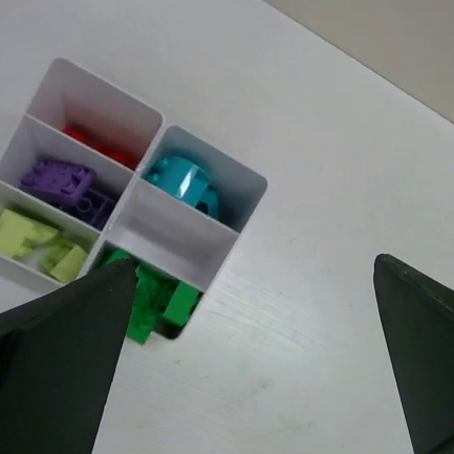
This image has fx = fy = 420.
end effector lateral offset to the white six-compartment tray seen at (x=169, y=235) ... 0.09 metres to the left
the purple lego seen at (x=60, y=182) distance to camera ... 0.35 metres
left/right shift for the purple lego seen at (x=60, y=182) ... 0.17 metres to the left
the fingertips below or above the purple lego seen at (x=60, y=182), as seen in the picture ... below
